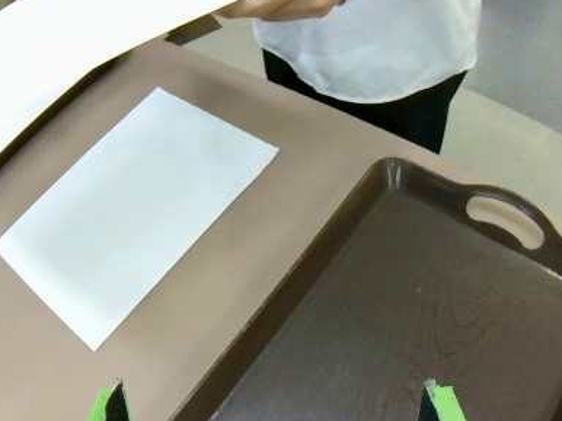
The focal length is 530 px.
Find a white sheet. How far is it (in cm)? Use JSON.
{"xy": [125, 213], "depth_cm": 61.2}
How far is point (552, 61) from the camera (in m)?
1.654
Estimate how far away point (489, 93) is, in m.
1.652
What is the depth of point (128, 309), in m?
0.543
